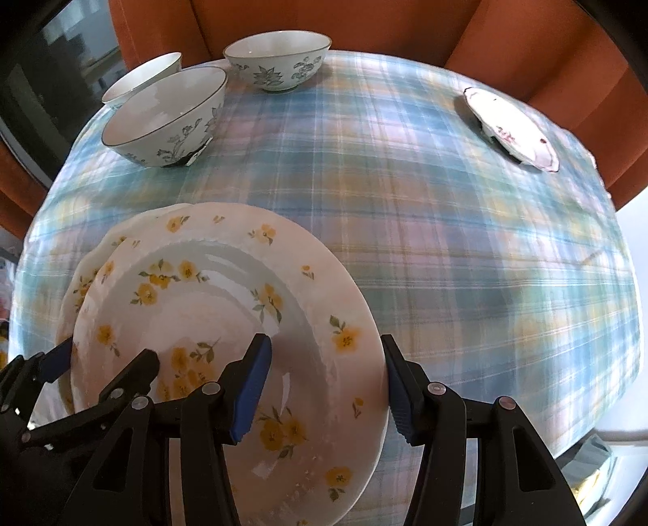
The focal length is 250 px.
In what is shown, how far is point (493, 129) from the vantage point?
20.6cm

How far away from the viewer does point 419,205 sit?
19.3 centimetres

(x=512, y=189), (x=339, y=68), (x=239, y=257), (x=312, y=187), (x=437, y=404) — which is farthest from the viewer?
(x=339, y=68)

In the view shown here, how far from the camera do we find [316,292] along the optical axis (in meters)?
0.11

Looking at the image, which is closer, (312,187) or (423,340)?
(423,340)

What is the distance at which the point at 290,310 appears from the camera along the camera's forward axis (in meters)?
0.12

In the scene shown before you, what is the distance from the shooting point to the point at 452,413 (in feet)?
0.20

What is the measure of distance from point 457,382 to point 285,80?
0.32 metres

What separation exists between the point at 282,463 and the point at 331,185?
195 mm

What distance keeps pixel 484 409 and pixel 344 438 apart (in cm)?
5.6

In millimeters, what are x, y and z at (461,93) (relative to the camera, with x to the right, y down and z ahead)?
(233, -307, 282)

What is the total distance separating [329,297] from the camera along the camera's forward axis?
0.11m

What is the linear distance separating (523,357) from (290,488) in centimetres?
20.0

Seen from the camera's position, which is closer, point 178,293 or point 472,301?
point 178,293

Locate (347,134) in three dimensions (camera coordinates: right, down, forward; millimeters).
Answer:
(25, -142, 217)

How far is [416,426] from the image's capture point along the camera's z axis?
6.4cm

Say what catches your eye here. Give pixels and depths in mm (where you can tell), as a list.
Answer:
- small plate (514, 130)
- checked bench (446, 243): 182 mm

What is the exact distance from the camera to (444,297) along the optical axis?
167 millimetres
